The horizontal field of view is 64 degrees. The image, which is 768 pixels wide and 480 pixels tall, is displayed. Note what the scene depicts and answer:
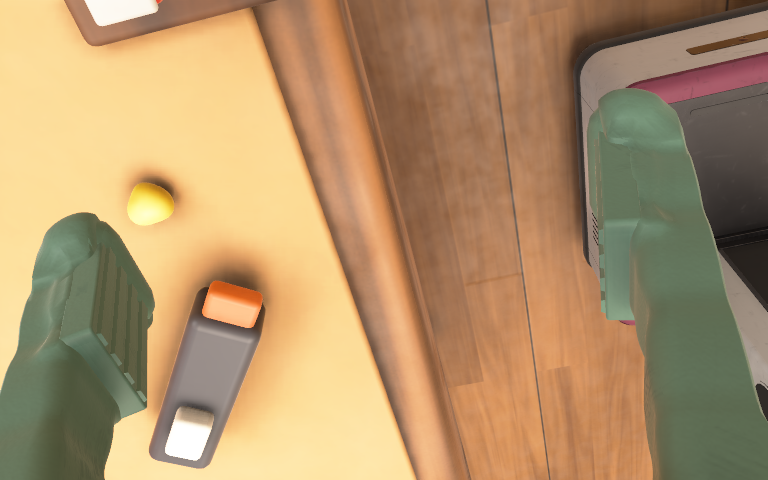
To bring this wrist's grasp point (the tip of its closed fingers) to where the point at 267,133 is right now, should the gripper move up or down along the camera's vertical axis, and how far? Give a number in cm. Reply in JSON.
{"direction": "up", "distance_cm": 3.6}

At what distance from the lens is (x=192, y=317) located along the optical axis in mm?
272

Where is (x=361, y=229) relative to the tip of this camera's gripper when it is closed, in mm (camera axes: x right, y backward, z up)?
(-4, -151, -2)

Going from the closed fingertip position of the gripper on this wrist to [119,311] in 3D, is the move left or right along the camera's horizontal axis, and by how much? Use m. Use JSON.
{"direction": "left", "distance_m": 0.044}

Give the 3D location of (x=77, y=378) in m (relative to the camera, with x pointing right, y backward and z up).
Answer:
(-0.051, -0.101, -0.023)

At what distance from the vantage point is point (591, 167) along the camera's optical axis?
0.12 metres

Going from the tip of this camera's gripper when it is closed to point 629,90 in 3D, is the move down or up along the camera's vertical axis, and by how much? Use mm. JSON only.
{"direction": "up", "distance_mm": 21}

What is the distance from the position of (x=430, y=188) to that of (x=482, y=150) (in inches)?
4.55

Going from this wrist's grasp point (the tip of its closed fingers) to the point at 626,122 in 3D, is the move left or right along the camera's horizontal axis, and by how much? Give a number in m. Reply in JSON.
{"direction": "right", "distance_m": 0.051}

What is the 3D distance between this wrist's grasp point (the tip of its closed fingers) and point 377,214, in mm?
148

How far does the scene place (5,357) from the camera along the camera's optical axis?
31.5 cm

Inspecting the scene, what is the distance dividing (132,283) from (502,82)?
3.078ft

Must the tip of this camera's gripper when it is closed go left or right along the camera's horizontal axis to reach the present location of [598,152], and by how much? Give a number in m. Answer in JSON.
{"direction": "right", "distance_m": 0.047}

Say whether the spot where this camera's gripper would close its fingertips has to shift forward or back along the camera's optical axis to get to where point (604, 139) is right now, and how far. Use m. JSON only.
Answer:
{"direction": "back", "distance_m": 0.022}

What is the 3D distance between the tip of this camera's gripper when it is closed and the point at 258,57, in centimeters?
12.0

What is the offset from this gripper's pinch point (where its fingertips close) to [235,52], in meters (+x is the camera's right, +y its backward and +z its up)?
(-0.049, -0.093, 0.063)

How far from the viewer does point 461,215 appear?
1146mm

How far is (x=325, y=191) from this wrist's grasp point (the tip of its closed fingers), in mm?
141

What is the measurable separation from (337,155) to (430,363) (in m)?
0.14

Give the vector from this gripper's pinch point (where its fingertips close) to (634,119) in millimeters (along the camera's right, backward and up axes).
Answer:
(52, 24, 15)
